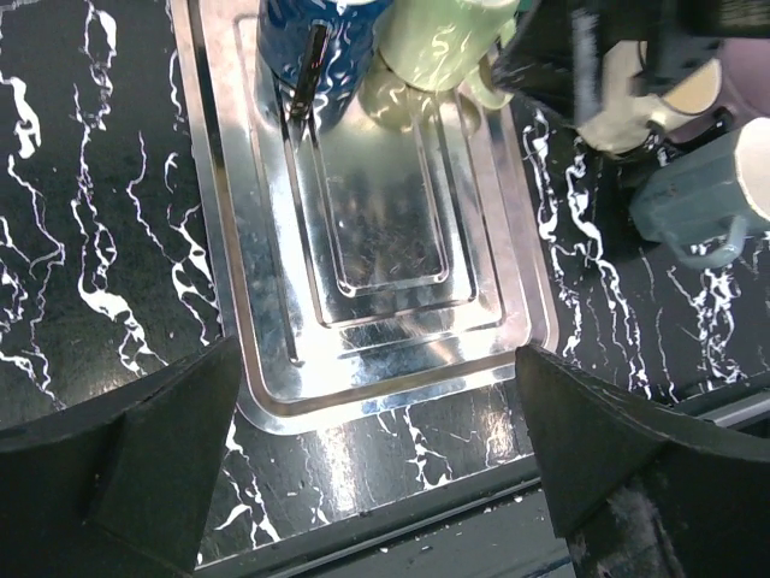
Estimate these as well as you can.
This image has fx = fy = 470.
[INFO] side offset the handle at (723, 255): Right: 24.9 cm
[INFO] the dark blue mug at (317, 42) left/right of gripper: Left
[INFO] depth to the handle at (723, 255): 34.2 cm
[INFO] axial distance tip to the dark blue mug at (317, 42): 22.2 cm
